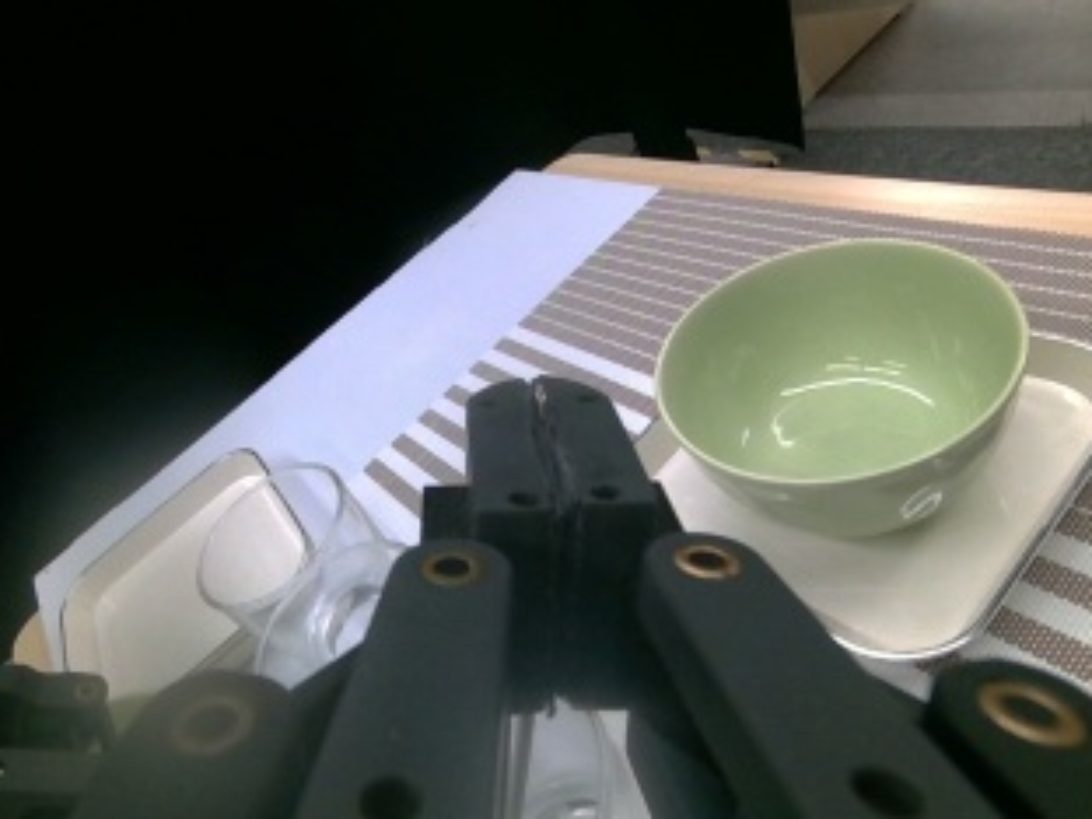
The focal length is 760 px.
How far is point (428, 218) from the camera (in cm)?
152.4
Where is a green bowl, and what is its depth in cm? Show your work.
Position in the image: (845, 362)
Edges: (706, 297), (988, 451)
Size in the image = sqrt((988 - 706)^2 + (451 - 297)^2) = 321 px
Actual size ≈ 12.0 cm
Distance = focal length * actual size / size in the image = 760 * 12.0 / 321 = 28.4 cm
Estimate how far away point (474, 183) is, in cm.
157.1
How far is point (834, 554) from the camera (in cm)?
28.1
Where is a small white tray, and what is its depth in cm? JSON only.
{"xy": [904, 589], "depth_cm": 26.1}
